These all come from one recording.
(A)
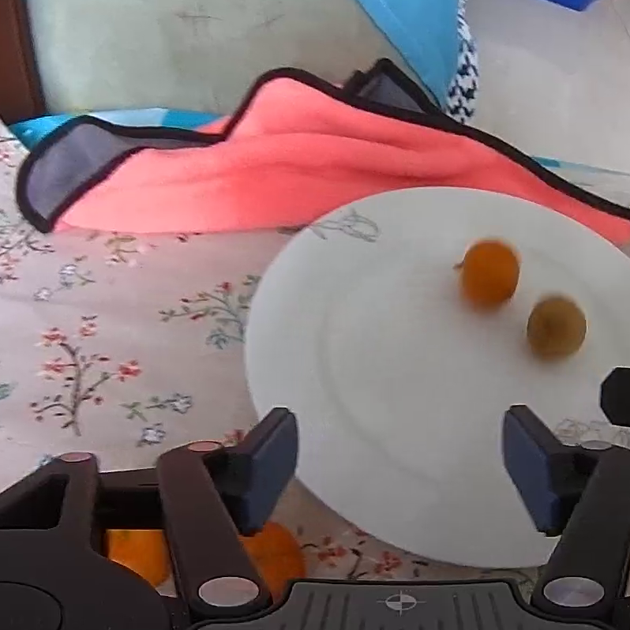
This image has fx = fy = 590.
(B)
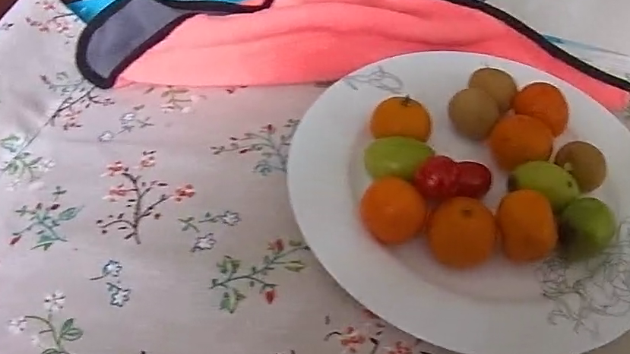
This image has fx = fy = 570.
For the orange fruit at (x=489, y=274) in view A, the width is 1.1 in.
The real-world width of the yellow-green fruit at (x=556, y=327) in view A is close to 1.1 in.
